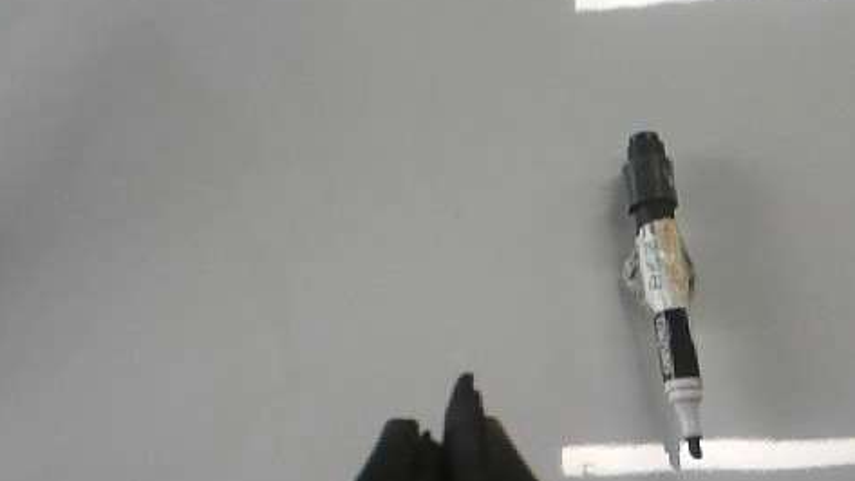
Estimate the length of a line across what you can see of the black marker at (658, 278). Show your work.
Physical span ≈ 12.0 cm
Edges: (640, 132), (676, 416)
Span in pixels = √((676 − 640)² + (416 − 132)²) = 286 px
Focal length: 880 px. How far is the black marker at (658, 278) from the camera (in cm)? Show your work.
Depth = focal length × physical span ÷ span in pixels = 880 × 12.0 ÷ 286 = 36.9 cm
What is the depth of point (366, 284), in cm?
39.5
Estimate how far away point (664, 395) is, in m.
0.372
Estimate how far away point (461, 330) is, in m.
0.386
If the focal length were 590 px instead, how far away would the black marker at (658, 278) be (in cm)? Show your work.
Depth = focal length × physical span ÷ span in pixels = 590 × 12.0 ÷ 286 = 24.8 cm
